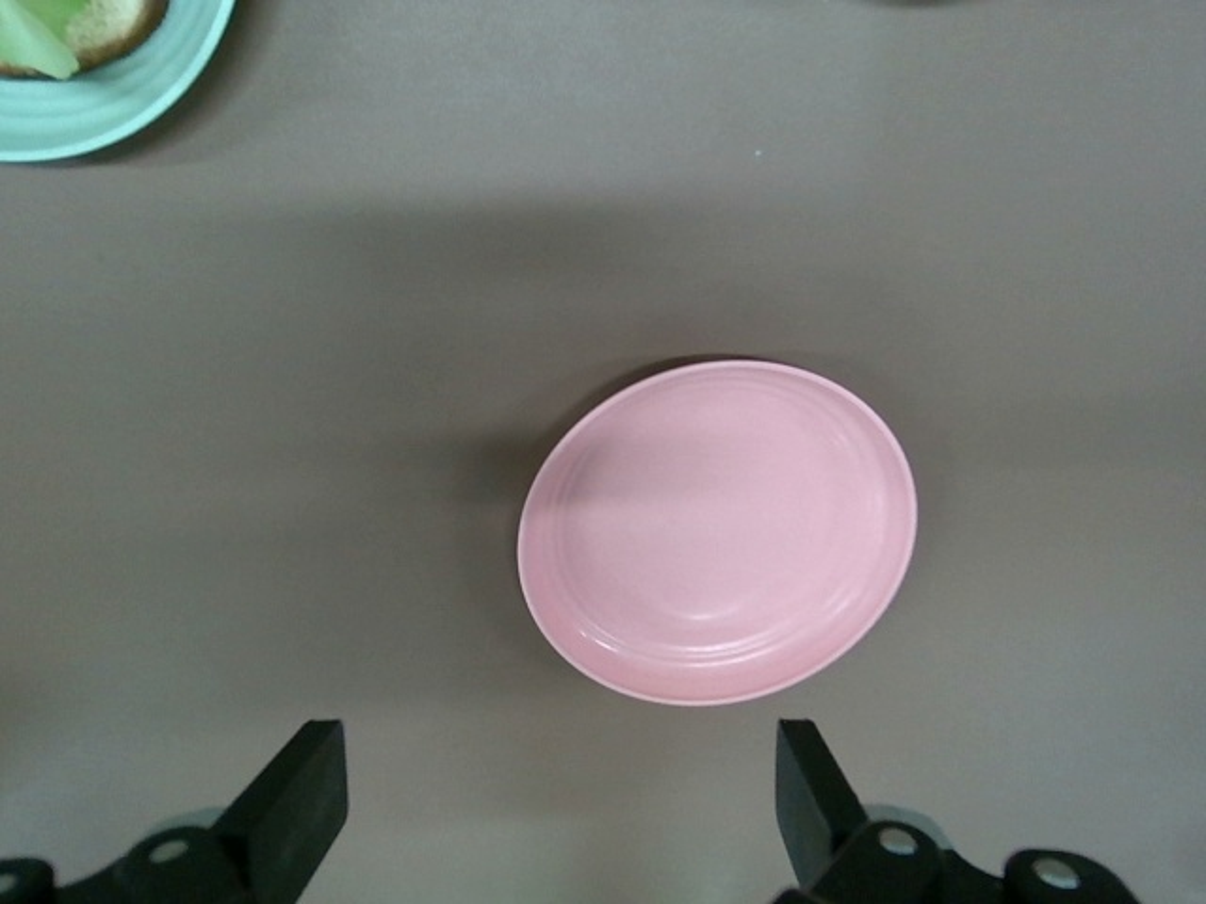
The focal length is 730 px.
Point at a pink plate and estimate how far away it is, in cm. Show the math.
Position in the image: (718, 528)
Edges: (521, 532), (914, 532)
Size in pixels = 914 - 521 = 393 px
Real size ≈ 19.8 cm
Depth = focal length · real size / size in pixels = 730 · 19.8 / 393 = 36.8 cm
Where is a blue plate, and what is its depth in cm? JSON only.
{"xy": [51, 121], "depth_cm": 26.8}
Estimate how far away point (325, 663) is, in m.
0.396
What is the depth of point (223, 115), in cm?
28.2
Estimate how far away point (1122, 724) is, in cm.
47.7
